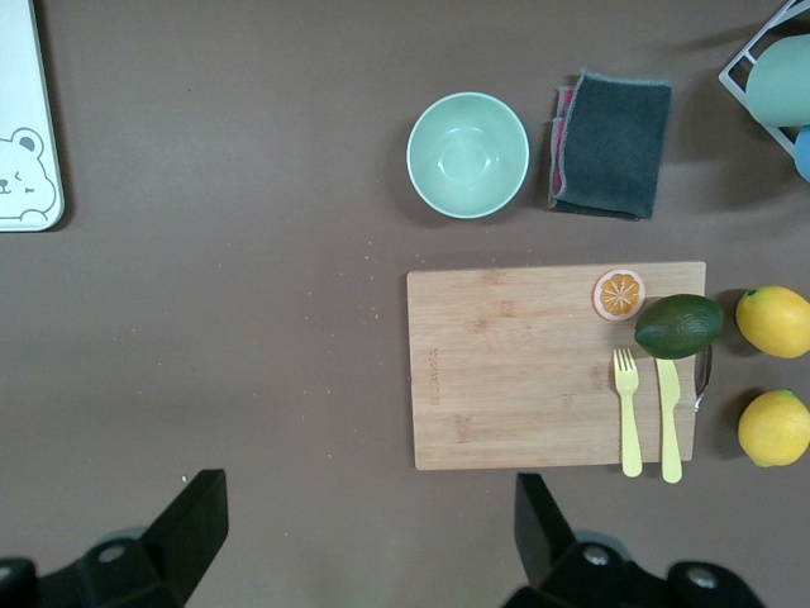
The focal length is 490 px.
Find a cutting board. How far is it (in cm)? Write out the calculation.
Position in the image: (513, 392)
Edge pixels: (555, 266), (563, 465)
Apparent size = √((563 − 555)² + (465 − 266)²) = 199 px
Actual size ≈ 23.8 cm
Depth = focal length × actual size ÷ apparent size = 490 × 23.8 ÷ 199 = 58.6 cm
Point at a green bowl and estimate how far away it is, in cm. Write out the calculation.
Position in the image: (468, 142)
Edge pixels: (467, 93), (467, 218)
Apparent size = 218 − 93 = 125 px
Actual size ≈ 12.1 cm
Depth = focal length × actual size ÷ apparent size = 490 × 12.1 ÷ 125 = 47.4 cm
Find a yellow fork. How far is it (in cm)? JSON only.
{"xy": [625, 370], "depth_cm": 54.8}
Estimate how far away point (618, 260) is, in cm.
54.8
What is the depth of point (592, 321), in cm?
54.7
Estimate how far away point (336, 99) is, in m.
0.525
